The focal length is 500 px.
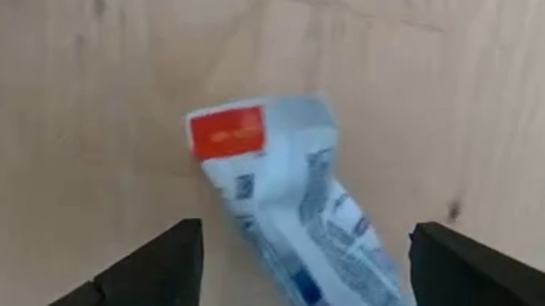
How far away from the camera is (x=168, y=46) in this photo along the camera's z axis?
114 millimetres

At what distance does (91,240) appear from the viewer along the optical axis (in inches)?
4.60

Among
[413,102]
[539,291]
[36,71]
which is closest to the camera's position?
[539,291]

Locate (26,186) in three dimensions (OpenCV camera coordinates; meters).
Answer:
(-0.056, 0.008, 0.111)

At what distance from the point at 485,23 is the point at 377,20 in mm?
31

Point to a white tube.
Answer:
[308, 236]

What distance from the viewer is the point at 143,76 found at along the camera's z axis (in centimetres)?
11.4

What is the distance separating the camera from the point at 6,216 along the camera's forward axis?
111 mm

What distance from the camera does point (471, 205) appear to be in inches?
5.62

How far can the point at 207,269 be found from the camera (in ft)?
0.412

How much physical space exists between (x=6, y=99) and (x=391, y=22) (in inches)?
3.68

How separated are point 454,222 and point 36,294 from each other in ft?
0.366

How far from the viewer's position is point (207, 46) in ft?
0.382

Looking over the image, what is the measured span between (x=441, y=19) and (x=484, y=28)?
1.3cm

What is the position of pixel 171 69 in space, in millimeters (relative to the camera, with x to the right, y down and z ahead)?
(-24, -19, 115)

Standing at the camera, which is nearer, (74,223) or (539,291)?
(539,291)

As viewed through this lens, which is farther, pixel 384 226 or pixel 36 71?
pixel 384 226

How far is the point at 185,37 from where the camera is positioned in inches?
4.52
